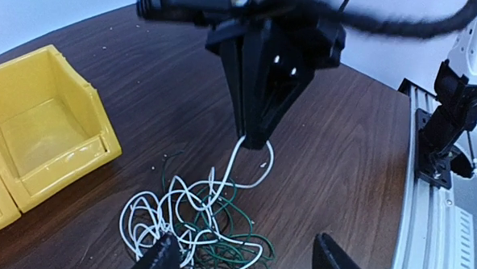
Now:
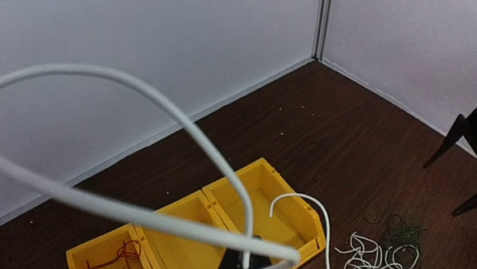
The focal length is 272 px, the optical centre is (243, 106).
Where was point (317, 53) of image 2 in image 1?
out of view
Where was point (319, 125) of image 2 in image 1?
[151, 39]
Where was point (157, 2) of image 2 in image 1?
out of view
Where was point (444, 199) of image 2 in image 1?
[321, 108]
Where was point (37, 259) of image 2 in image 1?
out of view
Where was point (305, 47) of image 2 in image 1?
out of view
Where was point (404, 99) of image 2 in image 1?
hidden
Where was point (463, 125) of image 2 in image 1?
moved
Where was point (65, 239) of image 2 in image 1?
out of view
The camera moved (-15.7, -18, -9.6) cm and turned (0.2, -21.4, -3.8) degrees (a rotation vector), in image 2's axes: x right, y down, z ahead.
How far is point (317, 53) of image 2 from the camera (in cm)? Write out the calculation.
Match in image 1: out of view, so can't triangulate
Depth by eye ≈ 89.6 cm
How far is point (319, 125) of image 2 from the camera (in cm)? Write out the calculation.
Match in image 1: (151, 39)
Lens distortion: too large to triangulate
Depth by eye ≈ 62.9 cm
